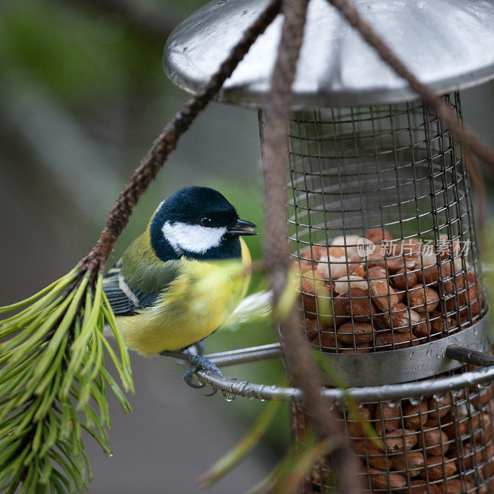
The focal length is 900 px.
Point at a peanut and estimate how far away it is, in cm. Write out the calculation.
Position in the image: (396, 339)
Edge pixels: (375, 342), (417, 340)
Apparent size = √((417 − 375)² + (342 − 340)²) = 42 px
Real size ≈ 1.9 cm
Depth = focal length × real size / apparent size = 900 × 1.9 / 42 = 40.7 cm
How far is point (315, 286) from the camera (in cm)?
42.1
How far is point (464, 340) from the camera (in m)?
0.413
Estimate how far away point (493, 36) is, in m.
0.327
